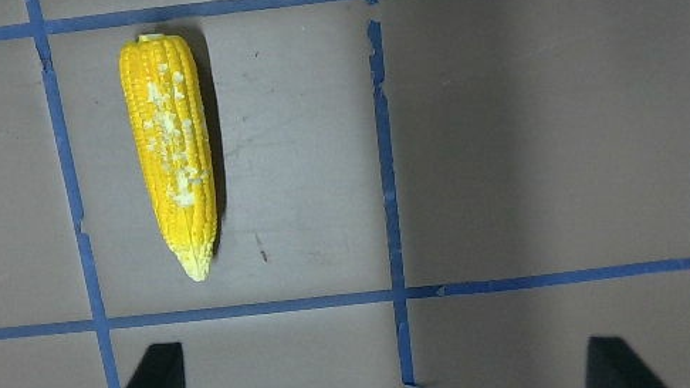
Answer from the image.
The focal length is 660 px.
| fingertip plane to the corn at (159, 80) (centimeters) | 27.8 |
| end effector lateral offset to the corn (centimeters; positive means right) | -12.6 |
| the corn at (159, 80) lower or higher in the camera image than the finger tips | higher |
